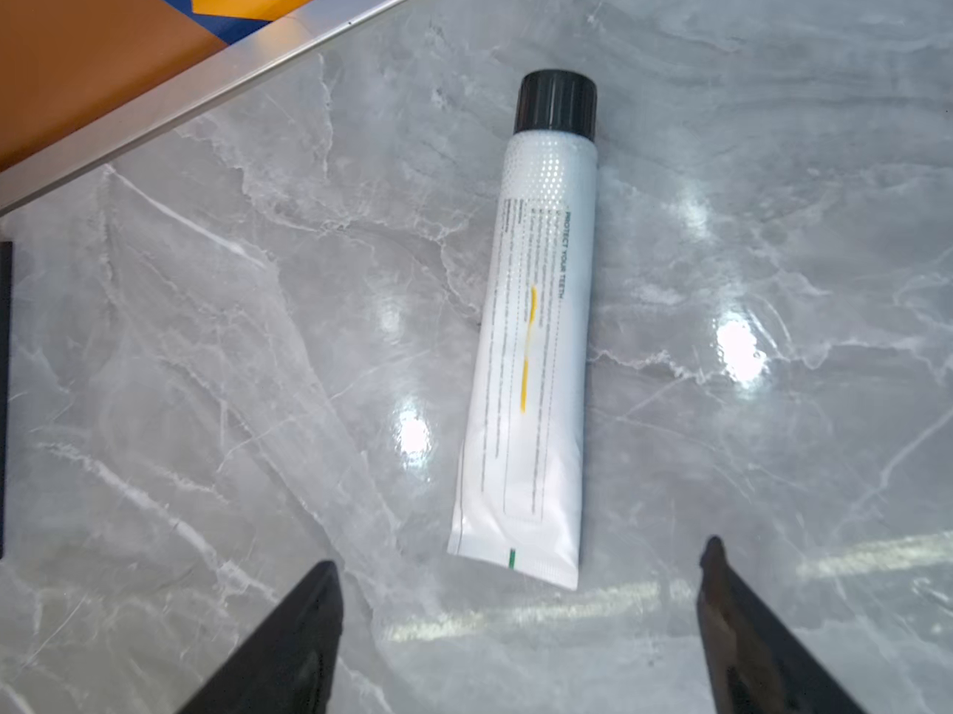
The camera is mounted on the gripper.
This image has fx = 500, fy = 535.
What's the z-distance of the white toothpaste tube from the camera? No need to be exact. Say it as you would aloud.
seven inches
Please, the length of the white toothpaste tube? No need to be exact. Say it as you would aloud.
six inches
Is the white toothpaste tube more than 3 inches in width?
no
